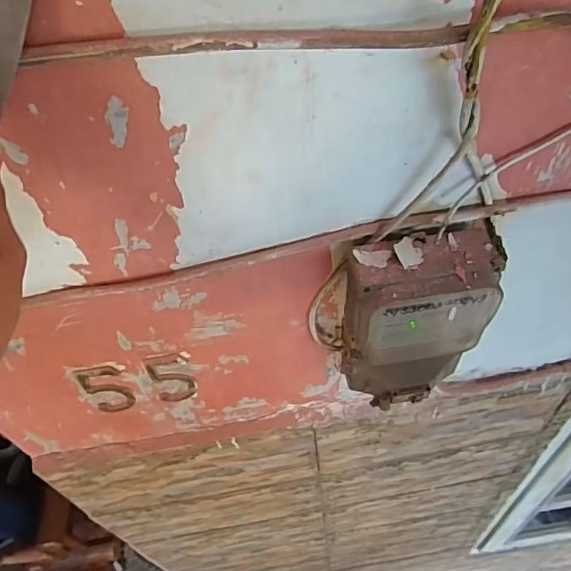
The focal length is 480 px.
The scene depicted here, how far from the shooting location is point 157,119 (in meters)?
0.334

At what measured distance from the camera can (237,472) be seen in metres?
0.776

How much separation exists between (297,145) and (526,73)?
6.85 inches

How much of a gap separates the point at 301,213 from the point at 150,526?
0.767 meters

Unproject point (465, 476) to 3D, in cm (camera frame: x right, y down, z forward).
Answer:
(35.0, 37.2, 92.9)

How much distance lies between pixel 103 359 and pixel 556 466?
3.111 feet

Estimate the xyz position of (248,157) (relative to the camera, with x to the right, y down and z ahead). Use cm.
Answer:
(-2.9, -9.9, 36.9)

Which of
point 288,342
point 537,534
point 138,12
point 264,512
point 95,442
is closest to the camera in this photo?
point 138,12

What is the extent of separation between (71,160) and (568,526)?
61.56 inches

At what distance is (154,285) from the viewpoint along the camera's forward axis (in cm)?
44.0

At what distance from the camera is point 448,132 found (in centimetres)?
37.3

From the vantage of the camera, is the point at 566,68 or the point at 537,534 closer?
the point at 566,68

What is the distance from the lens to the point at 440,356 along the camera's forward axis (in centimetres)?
50.2

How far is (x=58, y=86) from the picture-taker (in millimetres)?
310

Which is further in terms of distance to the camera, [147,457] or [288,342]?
[147,457]

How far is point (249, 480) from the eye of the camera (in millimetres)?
788

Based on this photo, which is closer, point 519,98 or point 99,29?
point 99,29

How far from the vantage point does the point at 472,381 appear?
66.0 cm

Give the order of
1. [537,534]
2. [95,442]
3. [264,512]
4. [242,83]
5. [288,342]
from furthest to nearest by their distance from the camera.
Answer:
[537,534], [264,512], [95,442], [288,342], [242,83]

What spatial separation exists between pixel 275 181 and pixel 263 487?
1.982 feet

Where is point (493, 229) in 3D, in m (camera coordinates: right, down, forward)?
(0.193, -0.052, 0.443)

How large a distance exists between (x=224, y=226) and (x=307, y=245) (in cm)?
7.8

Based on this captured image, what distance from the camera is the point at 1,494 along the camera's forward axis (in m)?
1.833
